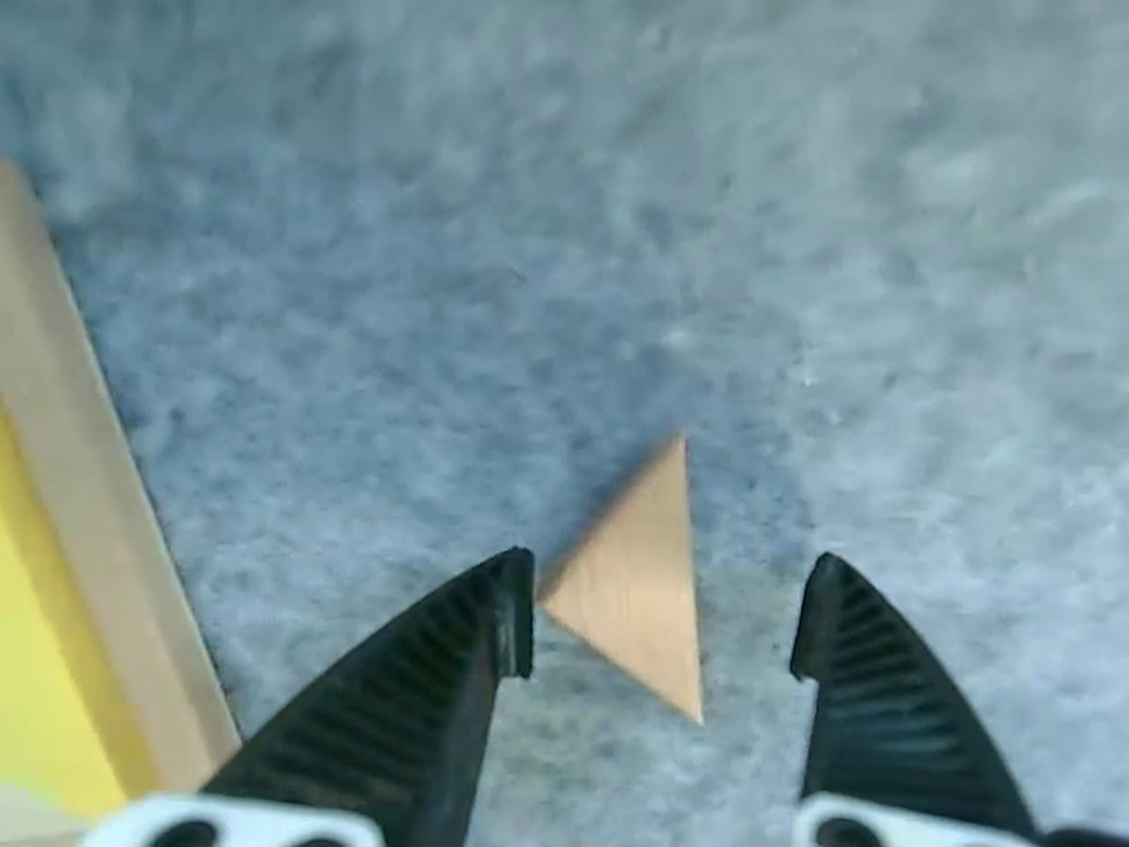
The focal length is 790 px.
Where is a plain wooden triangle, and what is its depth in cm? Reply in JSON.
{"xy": [637, 600], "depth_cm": 12.1}
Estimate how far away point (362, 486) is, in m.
0.126
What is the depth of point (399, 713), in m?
0.088
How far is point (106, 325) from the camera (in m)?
0.120
